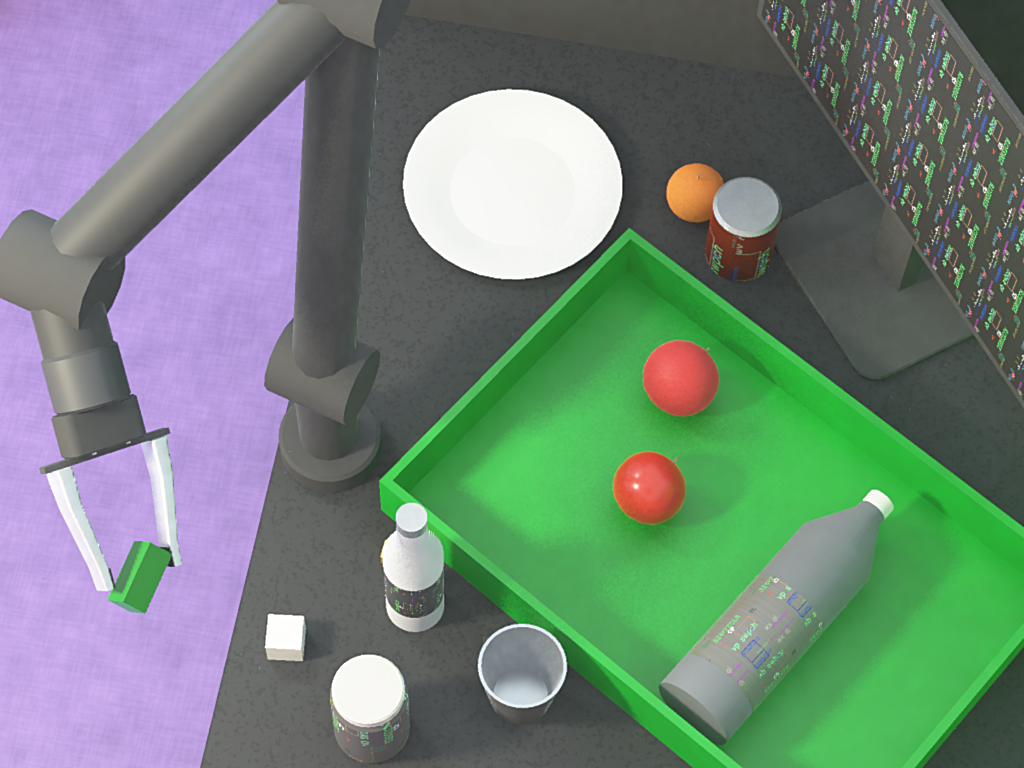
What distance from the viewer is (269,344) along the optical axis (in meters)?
3.598

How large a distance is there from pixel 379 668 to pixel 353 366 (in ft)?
0.976

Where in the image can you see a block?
(139, 577)

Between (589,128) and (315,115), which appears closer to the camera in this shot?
(315,115)

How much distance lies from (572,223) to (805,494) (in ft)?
1.333

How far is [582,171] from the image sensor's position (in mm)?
2926

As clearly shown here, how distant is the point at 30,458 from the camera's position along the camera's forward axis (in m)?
3.516

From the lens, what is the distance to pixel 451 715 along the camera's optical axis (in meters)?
2.652

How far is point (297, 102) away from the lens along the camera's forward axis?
377.0 centimetres

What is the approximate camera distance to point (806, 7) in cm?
273.0

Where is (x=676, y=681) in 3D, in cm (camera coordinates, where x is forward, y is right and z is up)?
(258.6, 16.3, -29.5)

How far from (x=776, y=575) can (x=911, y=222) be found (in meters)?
0.401

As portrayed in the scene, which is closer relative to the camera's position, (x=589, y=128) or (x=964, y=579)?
(x=964, y=579)

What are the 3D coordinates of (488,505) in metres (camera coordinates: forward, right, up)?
(2.751, -0.025, -0.128)

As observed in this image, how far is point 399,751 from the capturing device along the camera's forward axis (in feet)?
8.641

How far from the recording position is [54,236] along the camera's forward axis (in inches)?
88.17

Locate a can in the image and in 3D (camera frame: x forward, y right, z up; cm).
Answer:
[743,229], at (278.0, 24.7, 16.5)

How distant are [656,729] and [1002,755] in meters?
0.353

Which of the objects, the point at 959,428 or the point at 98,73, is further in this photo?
the point at 98,73
